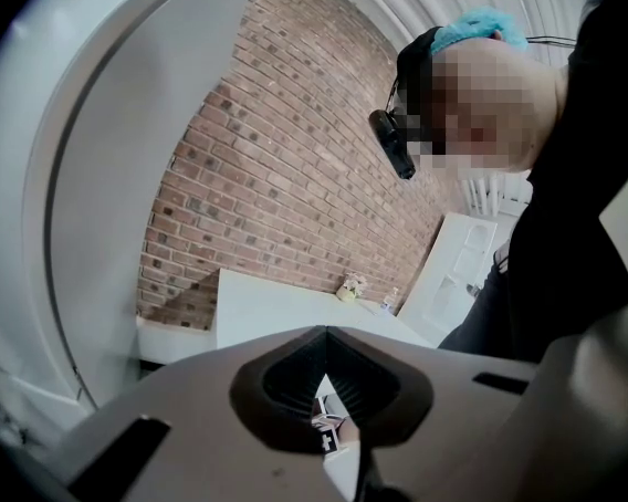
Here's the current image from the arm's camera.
Input: Estimate how far from the lens the brick wall near (302, 167) is. Measure in centimeters.
Output: ~73.6 cm
Input: Estimate how far from the lens the white counter near (281, 311) is. Measure in centimeters.
Output: ~64.6 cm
Input: Estimate how far from the lens the point at (430, 331) is. Measure in centimeters.
Output: ~141.2 cm
Input: Estimate how far from the lens the point at (232, 119) is. Measure in centimeters.
Output: ~52.9 cm
Input: Estimate how far from the lens the point at (209, 187) is. Measure in centimeters.
Output: ~59.1 cm
Input: Estimate how far from the lens the point at (332, 301) is. Measure in centimeters.
Output: ~99.1 cm
Input: Which is the more distant of the point at (461, 288) and the point at (356, 217)?
Output: the point at (461, 288)
